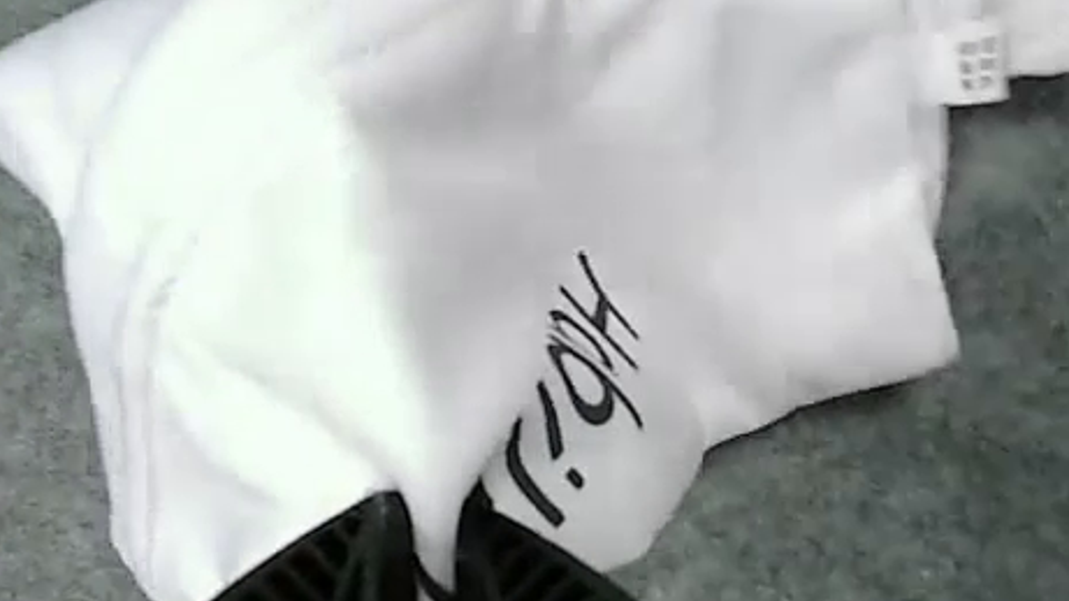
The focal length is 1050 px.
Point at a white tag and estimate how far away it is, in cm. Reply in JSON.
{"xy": [970, 54], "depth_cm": 18.2}
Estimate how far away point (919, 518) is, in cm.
21.8
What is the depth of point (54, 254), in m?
0.206
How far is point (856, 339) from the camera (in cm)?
19.1
